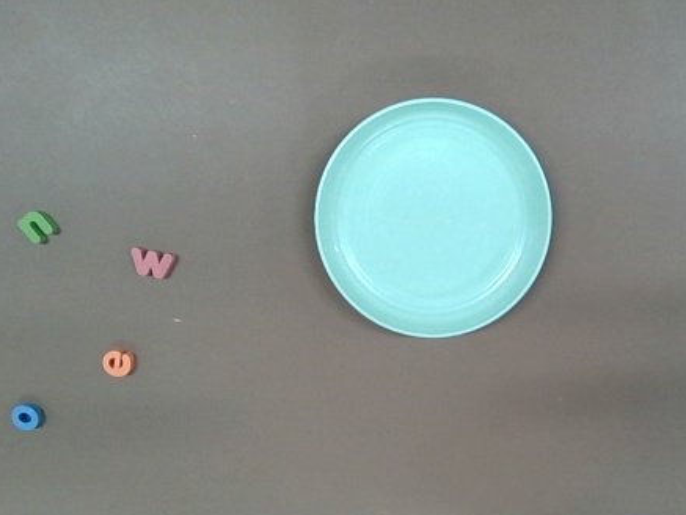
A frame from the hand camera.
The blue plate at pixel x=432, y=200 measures 197 millimetres across.
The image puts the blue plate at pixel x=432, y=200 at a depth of 523 millimetres.
